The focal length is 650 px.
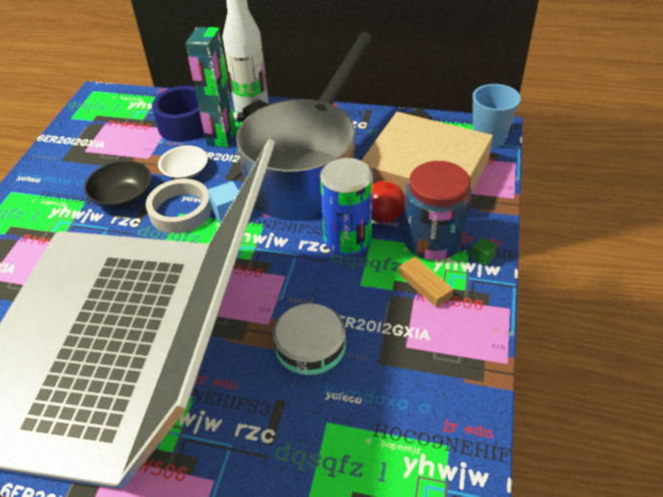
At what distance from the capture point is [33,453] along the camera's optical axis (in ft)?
2.25

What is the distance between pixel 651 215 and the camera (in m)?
1.84

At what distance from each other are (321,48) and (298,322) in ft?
2.57

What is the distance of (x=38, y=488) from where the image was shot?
0.67 meters

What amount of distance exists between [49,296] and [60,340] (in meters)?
0.08

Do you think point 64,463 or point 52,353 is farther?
point 52,353

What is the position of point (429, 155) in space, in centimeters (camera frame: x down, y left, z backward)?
(-13.5, -14.2, -95.4)

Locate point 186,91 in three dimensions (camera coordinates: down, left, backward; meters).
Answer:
(-0.271, 0.248, -1.107)

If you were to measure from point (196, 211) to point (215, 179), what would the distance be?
0.331 feet

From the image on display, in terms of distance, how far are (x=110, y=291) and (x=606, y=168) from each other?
162.0 centimetres

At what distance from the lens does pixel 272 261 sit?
34.87 inches

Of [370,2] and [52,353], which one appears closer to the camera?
[52,353]

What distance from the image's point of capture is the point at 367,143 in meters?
1.06

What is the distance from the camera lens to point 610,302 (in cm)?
163.9

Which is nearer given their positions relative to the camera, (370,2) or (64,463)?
(64,463)

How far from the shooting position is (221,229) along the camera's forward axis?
2.649ft

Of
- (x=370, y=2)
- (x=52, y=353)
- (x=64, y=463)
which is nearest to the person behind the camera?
(x=64, y=463)

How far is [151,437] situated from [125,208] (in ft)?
1.59

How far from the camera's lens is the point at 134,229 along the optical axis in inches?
36.97

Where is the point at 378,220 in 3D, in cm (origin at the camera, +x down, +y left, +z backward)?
(-3.9, -6.5, -90.9)

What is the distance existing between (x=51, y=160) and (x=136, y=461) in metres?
0.64

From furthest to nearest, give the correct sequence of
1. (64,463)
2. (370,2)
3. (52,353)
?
(370,2) → (52,353) → (64,463)

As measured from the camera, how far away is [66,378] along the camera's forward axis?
75.0 centimetres
